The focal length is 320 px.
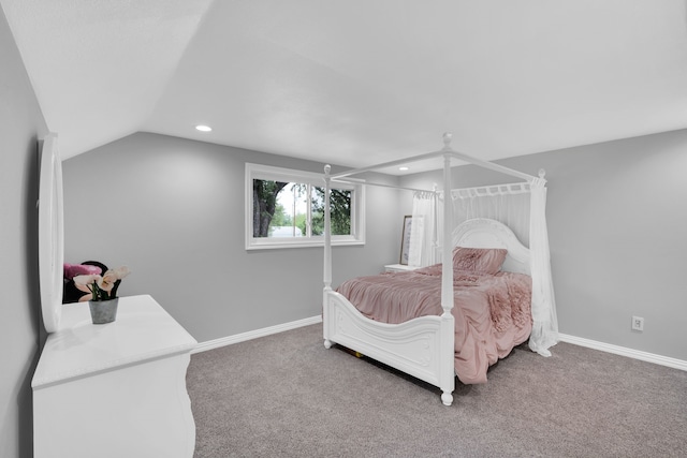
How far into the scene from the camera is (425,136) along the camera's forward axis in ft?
10.8

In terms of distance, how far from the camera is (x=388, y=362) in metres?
2.80

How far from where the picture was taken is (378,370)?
2.92 m

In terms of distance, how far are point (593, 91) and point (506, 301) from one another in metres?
1.88

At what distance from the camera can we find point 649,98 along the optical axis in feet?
7.45

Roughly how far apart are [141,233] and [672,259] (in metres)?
5.06

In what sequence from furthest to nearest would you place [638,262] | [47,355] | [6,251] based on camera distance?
1. [638,262]
2. [47,355]
3. [6,251]

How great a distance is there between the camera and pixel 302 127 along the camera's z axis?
292cm

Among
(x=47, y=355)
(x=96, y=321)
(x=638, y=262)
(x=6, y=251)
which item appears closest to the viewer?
(x=6, y=251)

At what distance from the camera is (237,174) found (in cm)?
367

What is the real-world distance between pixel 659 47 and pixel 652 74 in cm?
38

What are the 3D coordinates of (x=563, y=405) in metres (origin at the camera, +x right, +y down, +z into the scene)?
(1.60, 1.29, 2.32)

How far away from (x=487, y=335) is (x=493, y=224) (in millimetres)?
1783

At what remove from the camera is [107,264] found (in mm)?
2846

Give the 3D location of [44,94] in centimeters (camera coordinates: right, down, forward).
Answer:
(-113, -51, 121)

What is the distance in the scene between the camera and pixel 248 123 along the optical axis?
111 inches

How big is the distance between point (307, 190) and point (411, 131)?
182cm

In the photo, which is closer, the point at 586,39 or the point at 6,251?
the point at 6,251

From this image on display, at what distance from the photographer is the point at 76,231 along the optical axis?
2717 mm

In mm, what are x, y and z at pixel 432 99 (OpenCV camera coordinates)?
(640, -938, 2301)

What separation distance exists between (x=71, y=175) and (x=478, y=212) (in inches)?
172

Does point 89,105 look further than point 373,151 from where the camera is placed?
No

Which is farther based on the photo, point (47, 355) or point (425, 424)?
point (425, 424)
